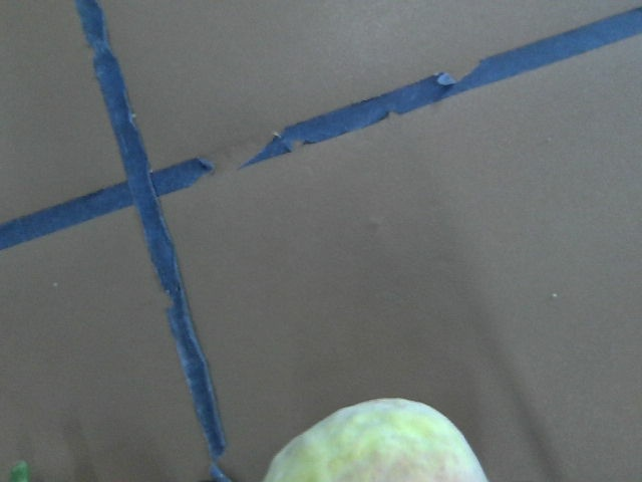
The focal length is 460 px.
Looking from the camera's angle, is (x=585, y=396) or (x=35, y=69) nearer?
(x=585, y=396)

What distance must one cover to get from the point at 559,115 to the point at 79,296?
0.20 metres

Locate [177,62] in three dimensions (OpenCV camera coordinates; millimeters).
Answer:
(-58, -71, 185)

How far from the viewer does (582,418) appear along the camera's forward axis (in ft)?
0.54

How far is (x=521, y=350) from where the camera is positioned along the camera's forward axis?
168mm

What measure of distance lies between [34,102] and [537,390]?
0.22 m

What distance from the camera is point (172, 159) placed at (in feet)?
0.60

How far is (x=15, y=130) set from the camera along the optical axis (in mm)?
187

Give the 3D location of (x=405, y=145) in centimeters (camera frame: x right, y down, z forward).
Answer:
(3.2, -3.6, 17.7)

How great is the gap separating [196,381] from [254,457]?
3.5 cm

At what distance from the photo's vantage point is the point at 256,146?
18.0cm

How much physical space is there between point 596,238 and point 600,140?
0.04 m

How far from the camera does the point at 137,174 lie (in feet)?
0.60

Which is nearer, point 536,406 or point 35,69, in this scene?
point 536,406

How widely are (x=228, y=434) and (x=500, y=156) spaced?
0.14m

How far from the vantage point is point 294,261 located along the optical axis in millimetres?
176

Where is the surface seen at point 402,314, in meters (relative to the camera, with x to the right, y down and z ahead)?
(0.030, 0.028, 0.172)

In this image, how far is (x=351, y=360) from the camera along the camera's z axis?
0.17m

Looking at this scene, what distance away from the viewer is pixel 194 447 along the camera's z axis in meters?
0.17

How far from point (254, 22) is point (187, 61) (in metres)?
0.03
